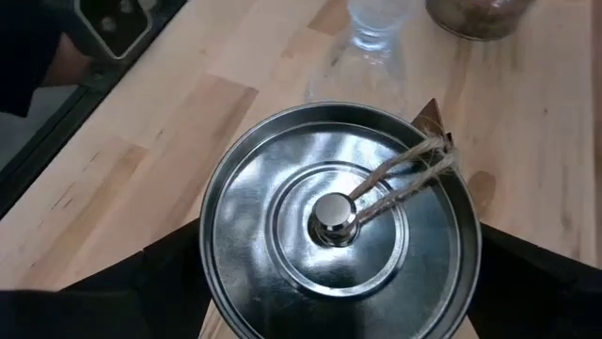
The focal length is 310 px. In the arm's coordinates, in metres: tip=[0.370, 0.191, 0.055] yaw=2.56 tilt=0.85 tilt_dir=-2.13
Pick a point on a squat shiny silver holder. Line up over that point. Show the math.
Squat shiny silver holder: at (329, 188)
Where the gripper would land: (336, 222)
Error right in the picture ≈ -0.004 m
Error up in the picture ≈ 0.002 m
Picture right, in the arm's axes = (cos(yaw), sin(yaw)) = (cos(2.56), sin(2.56)) = (-0.836, 0.549)
Picture up, in the arm's axes = (-sin(yaw), cos(yaw)) = (-0.549, -0.836)
Move = error right × picture right + error up × picture up = -0.004 × (-0.836, 0.549) + 0.002 × (-0.549, -0.836) = (0.002, -0.004) m
Target = tip + move = (0.370, 0.191) + (0.002, -0.004) = (0.372, 0.187) m
Length of the move = √(0.002² + (-0.004)²) = 0.004 m
Lined up already (within 0.02 m)? 0.004 < 0.02, so yes
